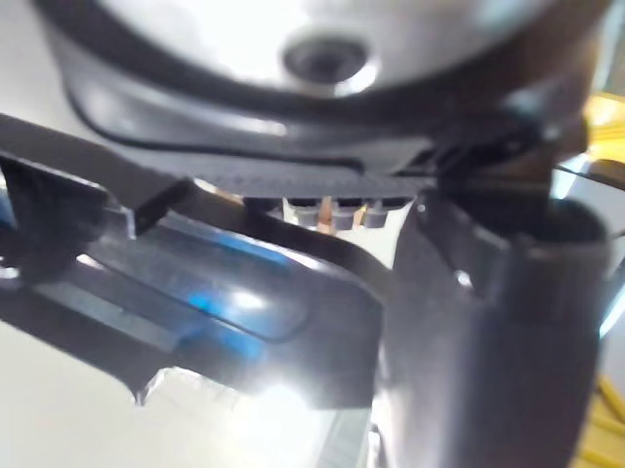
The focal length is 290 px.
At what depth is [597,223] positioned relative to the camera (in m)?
0.042

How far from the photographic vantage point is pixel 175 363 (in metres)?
0.232

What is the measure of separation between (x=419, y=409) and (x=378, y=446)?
3.0 centimetres

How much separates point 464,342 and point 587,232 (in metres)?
0.023

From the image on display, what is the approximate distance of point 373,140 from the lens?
0.049 meters

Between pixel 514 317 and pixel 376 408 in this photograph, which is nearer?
pixel 514 317

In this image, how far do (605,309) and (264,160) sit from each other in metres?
0.054

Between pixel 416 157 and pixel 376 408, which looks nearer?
pixel 416 157

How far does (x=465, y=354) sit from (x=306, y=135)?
0.144ft

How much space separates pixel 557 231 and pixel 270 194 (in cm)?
5.5

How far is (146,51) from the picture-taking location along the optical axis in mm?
44

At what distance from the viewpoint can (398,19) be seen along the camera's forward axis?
0.040 meters

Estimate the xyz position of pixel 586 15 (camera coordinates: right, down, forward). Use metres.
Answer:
(0.031, -0.028, 0.033)

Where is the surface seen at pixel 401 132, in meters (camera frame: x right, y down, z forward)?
(0.013, -0.020, 0.048)

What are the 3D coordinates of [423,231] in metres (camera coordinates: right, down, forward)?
(0.020, -0.004, 0.061)

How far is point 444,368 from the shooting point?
0.051 m

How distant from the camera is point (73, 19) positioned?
1.65 inches

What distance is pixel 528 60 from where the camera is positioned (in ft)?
0.132

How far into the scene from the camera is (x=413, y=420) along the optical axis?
0.061 metres

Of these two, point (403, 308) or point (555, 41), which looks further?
point (403, 308)

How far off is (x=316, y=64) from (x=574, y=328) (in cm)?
5.0
